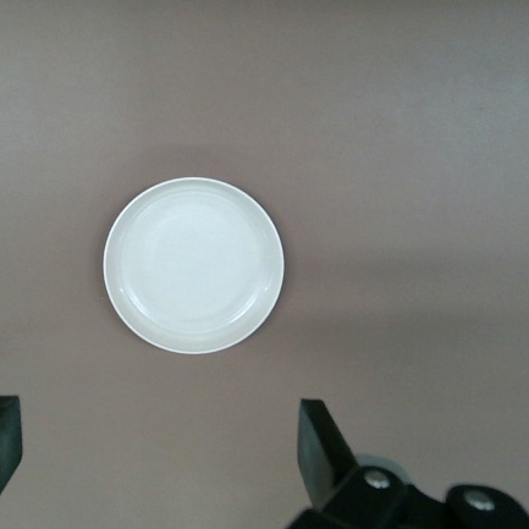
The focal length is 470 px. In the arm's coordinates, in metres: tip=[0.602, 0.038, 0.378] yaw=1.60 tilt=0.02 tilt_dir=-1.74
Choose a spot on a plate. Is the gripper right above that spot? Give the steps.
Plate: pixel (193, 263)
Spot straight below the gripper: (188, 253)
Offset right in the picture ≈ 0.007 m
Offset up in the picture ≈ -0.011 m
Picture right, in the arm's axes = (cos(yaw), sin(yaw)) = (cos(1.60), sin(1.60)) = (-0.029, 1.000)
Picture up, in the arm's axes = (-sin(yaw), cos(yaw)) = (-1.000, -0.029)
Move = offset right × picture right + offset up × picture up = 0.007 × (-0.029, 1.000) + (-0.011) × (-1.000, -0.029) = (0.011, 0.007) m
Goal = tip + move = (0.602, 0.038) + (0.011, 0.007) = (0.613, 0.045) m
Distance to move = √(0.011² + 0.007²) = 0.013 m
Lined up (within 0.02 m)? 0.013 < 0.02, so yes
